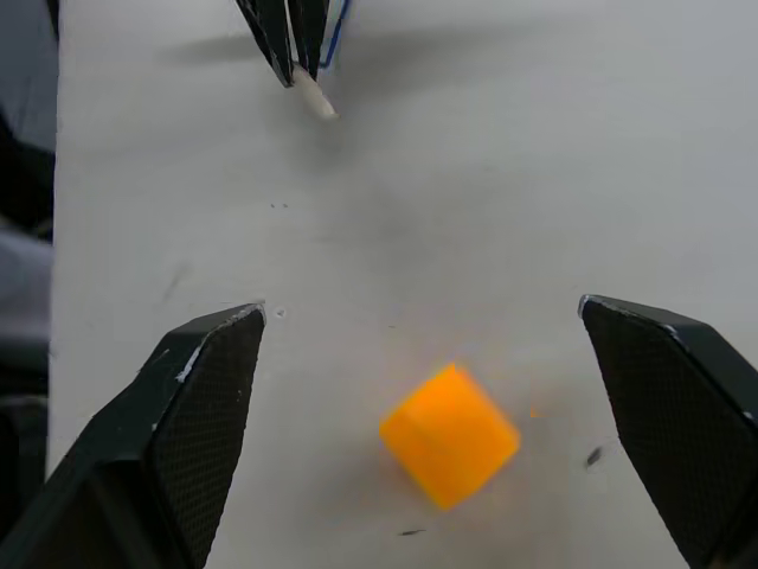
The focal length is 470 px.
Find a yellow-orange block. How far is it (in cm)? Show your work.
Pixel: (445, 433)
Endpoints: (413, 394), (487, 479)
Span in pixels = √((487 − 413)² + (479 − 394)²) = 113 px
Actual span ≈ 2.8 cm
Depth = focal length × actual span / span in pixels = 470 × 2.8 / 113 = 11.6 cm
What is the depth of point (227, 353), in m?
0.08
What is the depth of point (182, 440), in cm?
6.3
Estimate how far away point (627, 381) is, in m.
0.09
